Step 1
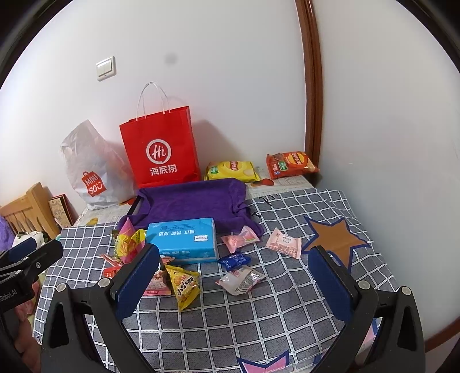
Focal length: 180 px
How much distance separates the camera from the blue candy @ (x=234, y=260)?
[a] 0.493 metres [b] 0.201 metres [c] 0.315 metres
c
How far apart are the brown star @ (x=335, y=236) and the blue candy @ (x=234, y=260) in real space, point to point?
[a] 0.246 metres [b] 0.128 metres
a
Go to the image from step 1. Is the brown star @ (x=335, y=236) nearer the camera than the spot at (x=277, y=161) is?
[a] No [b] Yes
b
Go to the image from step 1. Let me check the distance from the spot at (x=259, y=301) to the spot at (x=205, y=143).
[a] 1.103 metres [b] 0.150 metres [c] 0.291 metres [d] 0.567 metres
d
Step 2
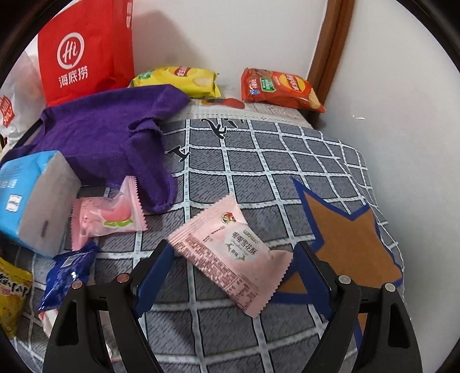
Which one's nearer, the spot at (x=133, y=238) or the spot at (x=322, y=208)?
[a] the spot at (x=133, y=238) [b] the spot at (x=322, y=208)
a
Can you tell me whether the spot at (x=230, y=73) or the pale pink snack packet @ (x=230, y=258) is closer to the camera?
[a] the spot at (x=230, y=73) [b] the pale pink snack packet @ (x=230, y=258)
b
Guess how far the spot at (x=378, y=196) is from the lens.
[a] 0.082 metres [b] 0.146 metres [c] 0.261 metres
c
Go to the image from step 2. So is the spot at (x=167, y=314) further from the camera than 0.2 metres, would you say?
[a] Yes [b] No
b
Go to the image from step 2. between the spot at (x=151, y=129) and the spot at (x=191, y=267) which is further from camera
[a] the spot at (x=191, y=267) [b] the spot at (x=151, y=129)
b
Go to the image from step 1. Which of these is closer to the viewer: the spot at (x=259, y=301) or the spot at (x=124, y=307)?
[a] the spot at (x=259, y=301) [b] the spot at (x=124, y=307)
b
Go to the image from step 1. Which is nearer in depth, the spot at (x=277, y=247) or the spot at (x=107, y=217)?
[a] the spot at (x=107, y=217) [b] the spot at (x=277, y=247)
b
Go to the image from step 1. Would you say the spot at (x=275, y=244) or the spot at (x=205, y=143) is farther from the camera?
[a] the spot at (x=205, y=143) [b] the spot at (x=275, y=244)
a
